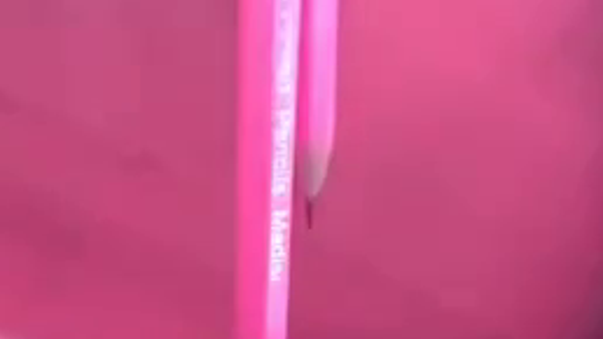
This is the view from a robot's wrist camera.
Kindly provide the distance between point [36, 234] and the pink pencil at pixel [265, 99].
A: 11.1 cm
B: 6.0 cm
B
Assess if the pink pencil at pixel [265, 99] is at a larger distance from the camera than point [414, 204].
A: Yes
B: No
B
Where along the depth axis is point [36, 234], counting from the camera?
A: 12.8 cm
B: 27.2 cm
A
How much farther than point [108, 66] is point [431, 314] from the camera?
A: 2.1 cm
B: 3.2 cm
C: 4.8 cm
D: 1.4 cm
B
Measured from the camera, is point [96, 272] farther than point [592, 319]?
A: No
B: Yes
A
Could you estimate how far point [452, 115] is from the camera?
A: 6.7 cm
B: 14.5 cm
B
